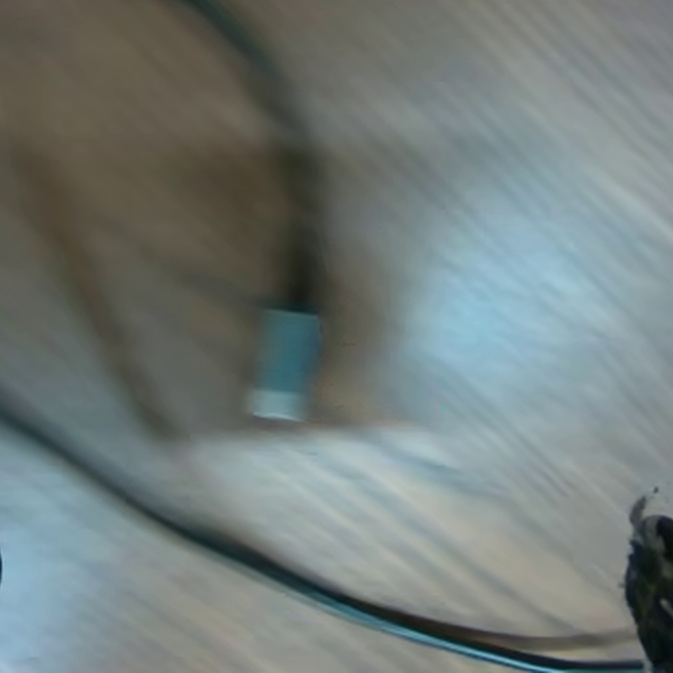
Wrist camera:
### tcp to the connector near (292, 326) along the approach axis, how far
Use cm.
approximately 7.5 centimeters

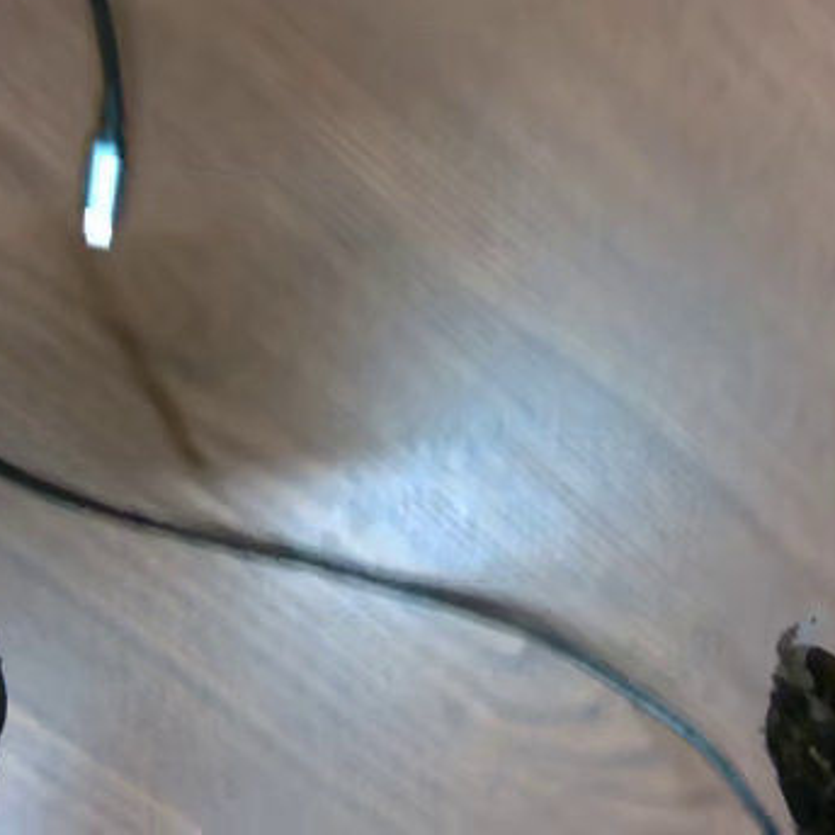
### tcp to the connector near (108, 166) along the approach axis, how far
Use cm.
approximately 18.6 centimeters

